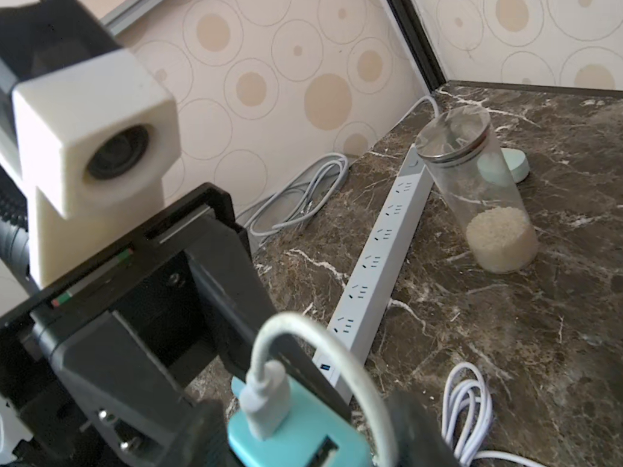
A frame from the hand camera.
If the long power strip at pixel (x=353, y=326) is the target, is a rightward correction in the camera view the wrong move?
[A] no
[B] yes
A
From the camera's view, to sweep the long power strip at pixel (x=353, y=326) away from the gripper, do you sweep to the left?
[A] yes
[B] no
B
